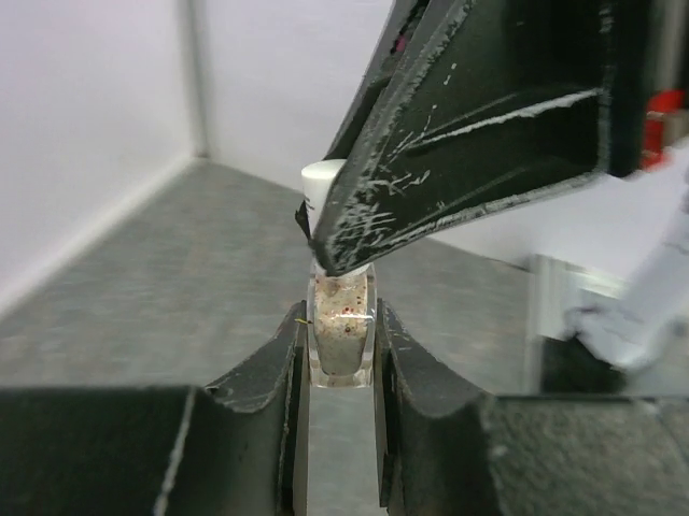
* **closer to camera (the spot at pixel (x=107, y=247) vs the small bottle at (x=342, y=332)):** the small bottle at (x=342, y=332)
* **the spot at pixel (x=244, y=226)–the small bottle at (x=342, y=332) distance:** 0.676 metres
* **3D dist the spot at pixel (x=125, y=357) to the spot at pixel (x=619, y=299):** 0.608 metres
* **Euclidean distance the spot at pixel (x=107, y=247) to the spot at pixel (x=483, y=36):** 0.728 metres
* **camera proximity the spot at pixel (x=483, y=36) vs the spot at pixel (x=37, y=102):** the spot at pixel (x=483, y=36)
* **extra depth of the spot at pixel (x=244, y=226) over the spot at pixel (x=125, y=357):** 0.212 metres
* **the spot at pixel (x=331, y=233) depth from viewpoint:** 0.113 metres
